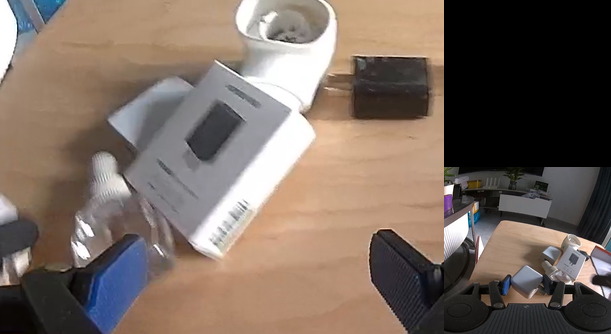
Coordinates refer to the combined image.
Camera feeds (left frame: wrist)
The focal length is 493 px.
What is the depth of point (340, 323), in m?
0.193
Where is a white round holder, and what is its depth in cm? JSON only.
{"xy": [288, 43], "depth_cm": 24.3}
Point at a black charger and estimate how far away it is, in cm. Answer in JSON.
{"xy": [390, 86], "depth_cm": 25.7}
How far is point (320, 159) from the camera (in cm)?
25.8
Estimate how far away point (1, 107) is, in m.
0.346
